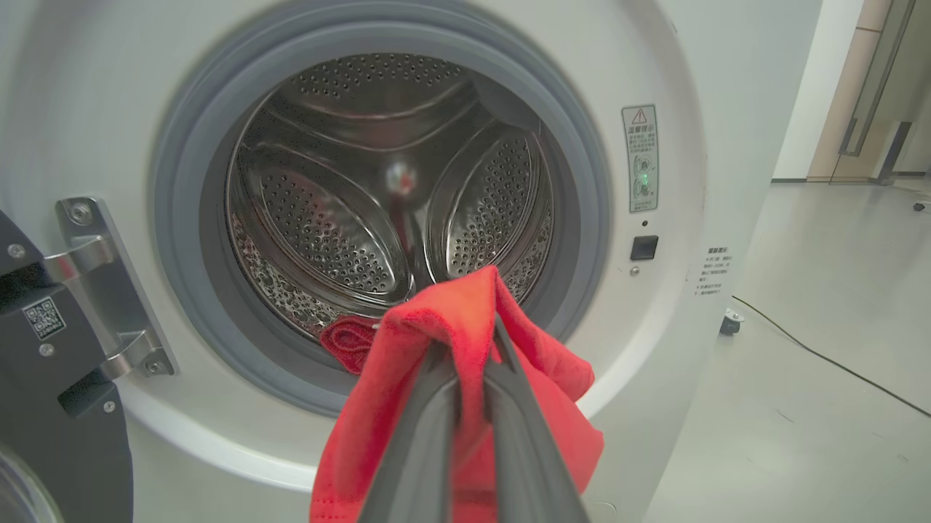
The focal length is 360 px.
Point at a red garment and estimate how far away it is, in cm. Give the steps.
Pixel: (347, 336)
Edge pixels: (339, 361), (354, 316)
Apparent size = sqrt((354 - 339)^2 + (361 - 316)^2) = 47 px
Real size: about 4.3 cm
Depth = focal length * real size / apparent size = 360 * 4.3 / 47 = 32.9 cm
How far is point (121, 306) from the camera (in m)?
0.225
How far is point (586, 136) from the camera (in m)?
0.240
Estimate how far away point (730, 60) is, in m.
0.221
